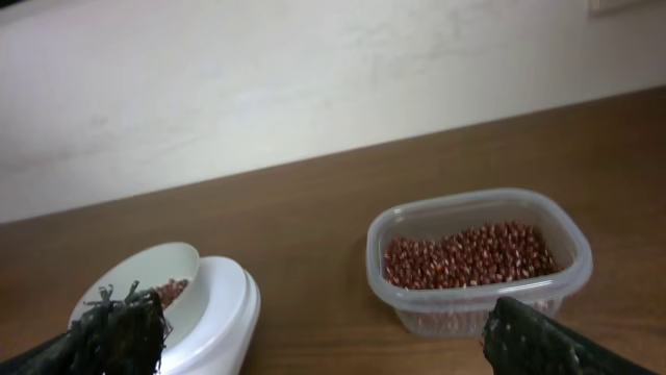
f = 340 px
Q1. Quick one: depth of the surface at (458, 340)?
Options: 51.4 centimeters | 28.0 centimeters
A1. 28.0 centimeters

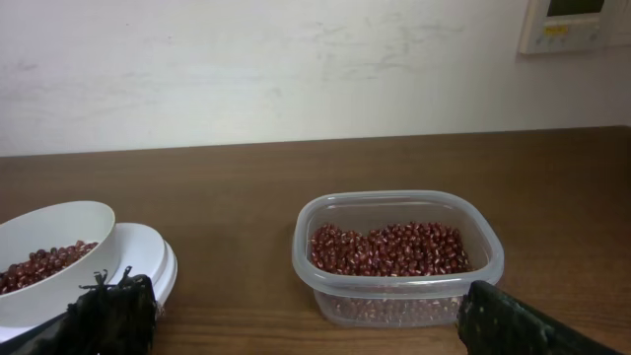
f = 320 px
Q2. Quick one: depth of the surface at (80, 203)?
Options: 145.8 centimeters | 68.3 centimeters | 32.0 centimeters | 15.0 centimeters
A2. 32.0 centimeters

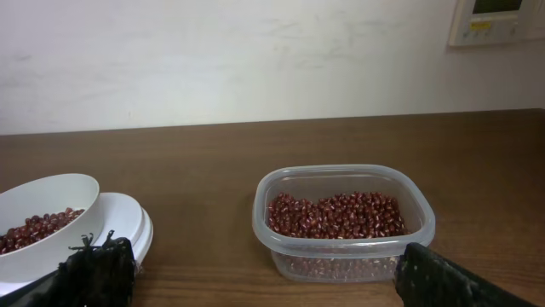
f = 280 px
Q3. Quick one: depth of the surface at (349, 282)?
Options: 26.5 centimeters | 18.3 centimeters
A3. 26.5 centimeters

